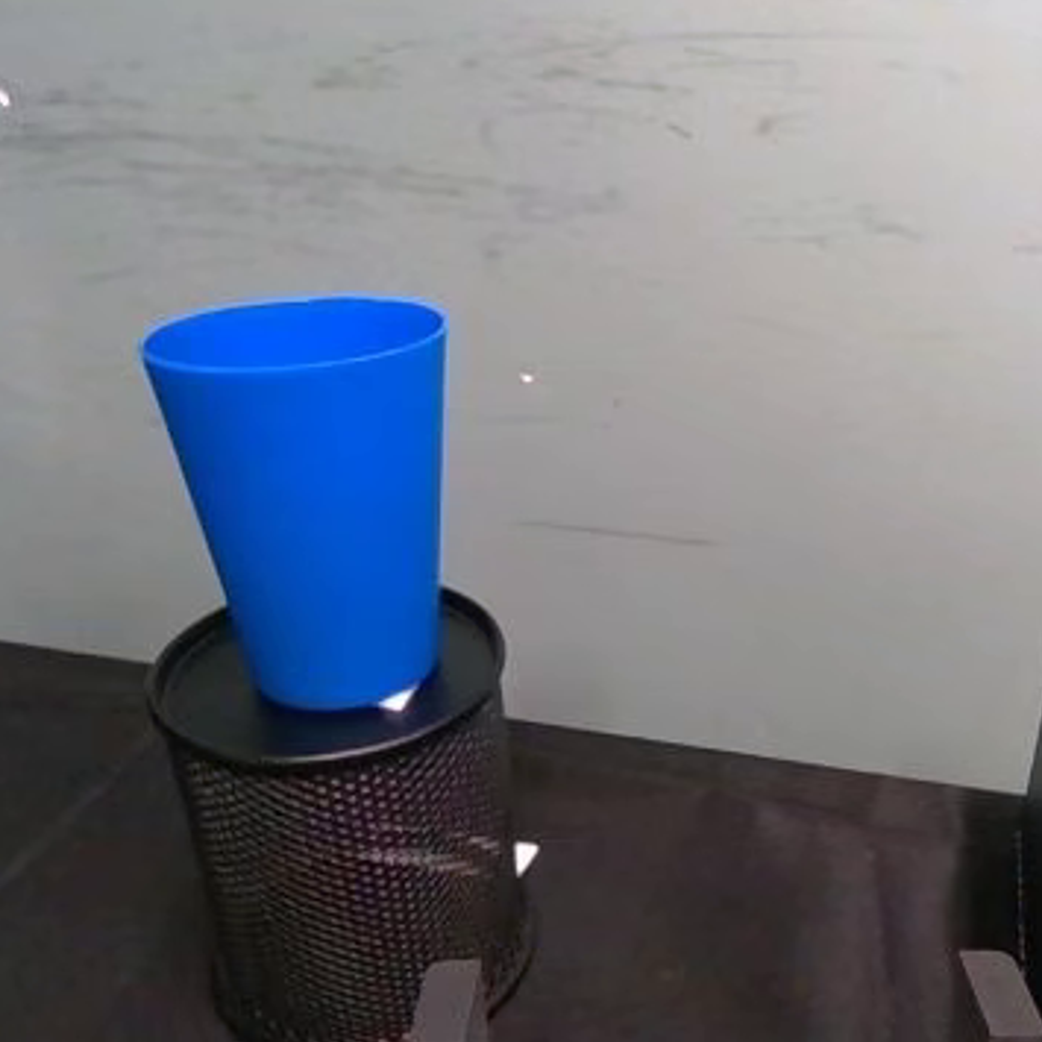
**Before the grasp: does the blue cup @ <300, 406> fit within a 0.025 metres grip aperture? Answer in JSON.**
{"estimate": false}

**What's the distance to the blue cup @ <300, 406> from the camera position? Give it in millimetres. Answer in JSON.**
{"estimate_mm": 218}

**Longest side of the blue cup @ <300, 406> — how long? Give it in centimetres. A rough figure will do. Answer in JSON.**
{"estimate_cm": 9}

